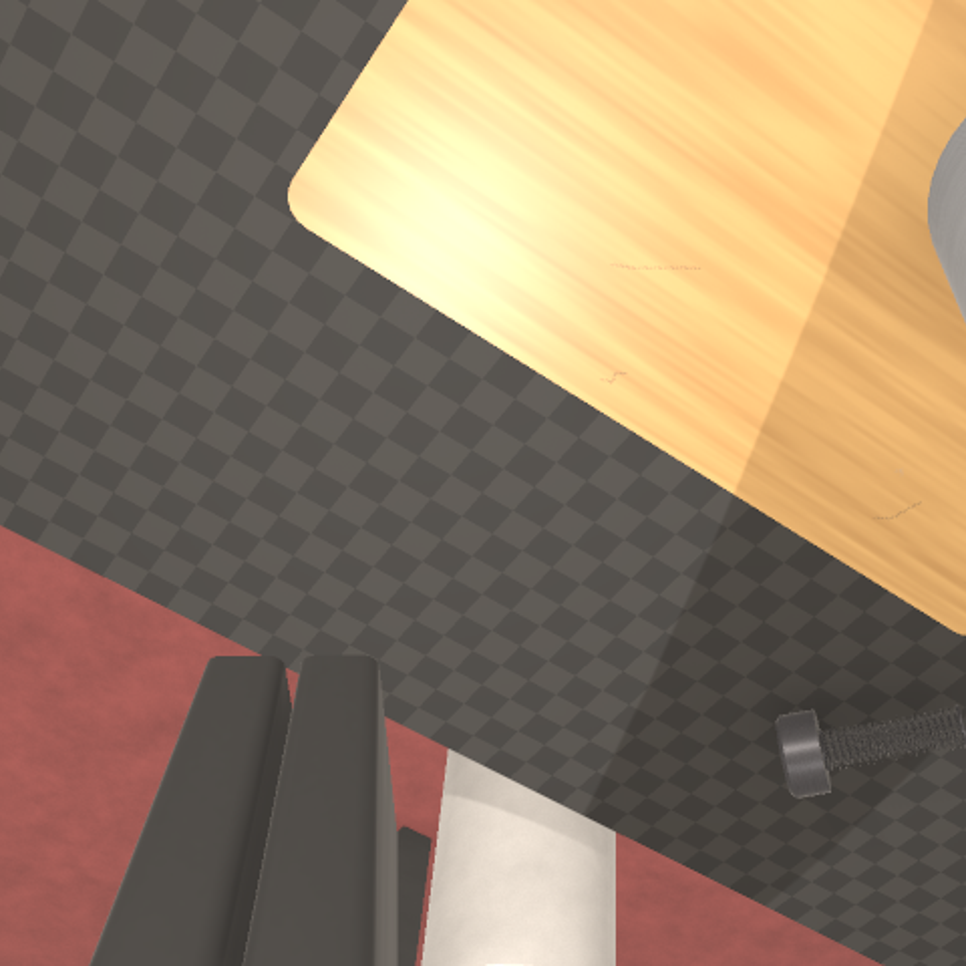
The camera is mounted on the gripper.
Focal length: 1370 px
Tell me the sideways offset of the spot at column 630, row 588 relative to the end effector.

Right: 4.7 cm

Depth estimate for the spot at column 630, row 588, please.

Roughly 47.8 cm

